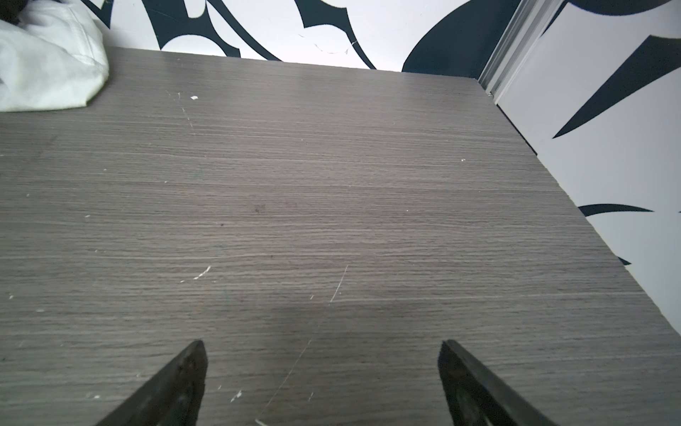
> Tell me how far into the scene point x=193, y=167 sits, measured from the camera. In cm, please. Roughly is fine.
Maybe 22 cm.
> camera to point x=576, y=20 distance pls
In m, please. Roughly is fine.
0.30 m or so.
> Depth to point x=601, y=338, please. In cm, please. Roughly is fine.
The depth is 16 cm.
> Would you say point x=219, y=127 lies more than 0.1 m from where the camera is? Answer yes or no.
Yes
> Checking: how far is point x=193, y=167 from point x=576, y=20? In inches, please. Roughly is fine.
Close to 19 in.
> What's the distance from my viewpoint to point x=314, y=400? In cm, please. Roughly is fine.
Close to 13 cm.
